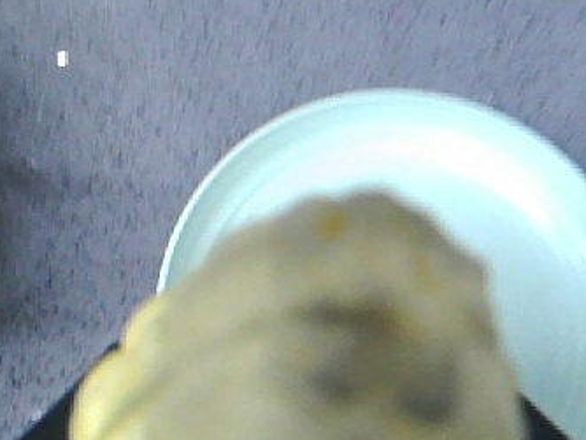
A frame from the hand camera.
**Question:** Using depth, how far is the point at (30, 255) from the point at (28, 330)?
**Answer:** 1.4 in

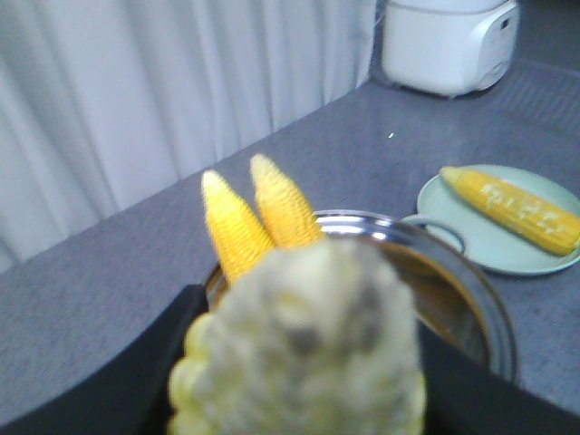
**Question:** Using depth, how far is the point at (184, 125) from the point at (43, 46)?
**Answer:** 8.9 in

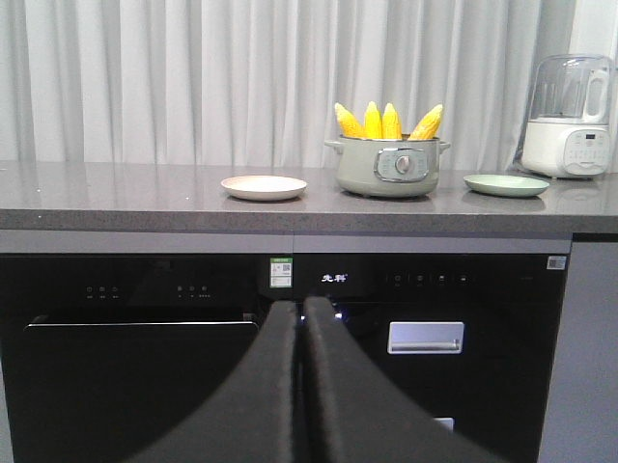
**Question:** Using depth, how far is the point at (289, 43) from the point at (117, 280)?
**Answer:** 35.0 in

